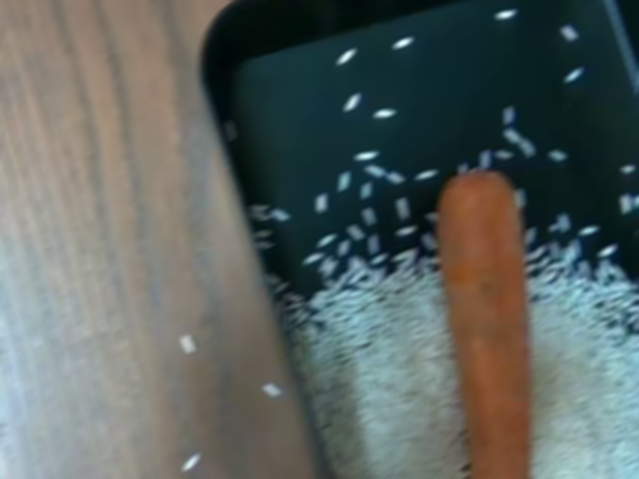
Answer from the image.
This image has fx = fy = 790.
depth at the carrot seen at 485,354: 277 millimeters
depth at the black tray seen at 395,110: 295 millimeters
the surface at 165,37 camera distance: 274 millimeters
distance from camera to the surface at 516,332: 281 millimeters
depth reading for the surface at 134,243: 266 millimeters
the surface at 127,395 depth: 261 millimeters
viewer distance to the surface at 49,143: 260 millimeters
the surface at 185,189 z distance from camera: 272 millimeters
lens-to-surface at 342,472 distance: 278 millimeters
